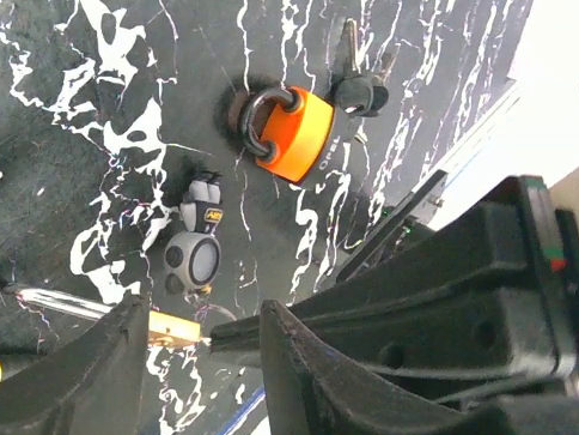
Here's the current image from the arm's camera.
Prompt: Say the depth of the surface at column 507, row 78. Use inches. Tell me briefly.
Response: Approximately 25.4 inches.

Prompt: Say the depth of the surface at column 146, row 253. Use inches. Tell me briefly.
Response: Approximately 9.0 inches.

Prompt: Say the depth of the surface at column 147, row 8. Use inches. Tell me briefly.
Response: Approximately 6.7 inches.

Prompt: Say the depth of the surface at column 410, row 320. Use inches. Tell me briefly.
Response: Approximately 6.7 inches.

